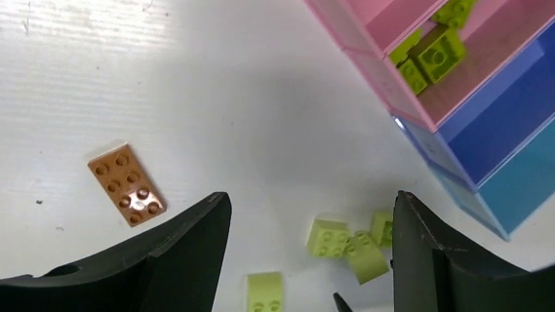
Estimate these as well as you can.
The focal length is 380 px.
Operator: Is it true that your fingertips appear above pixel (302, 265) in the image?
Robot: yes
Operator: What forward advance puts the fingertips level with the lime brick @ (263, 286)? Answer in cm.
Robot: 5.8 centimetres
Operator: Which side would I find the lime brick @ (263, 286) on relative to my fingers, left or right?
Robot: left
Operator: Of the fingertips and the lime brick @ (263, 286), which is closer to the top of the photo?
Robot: the fingertips
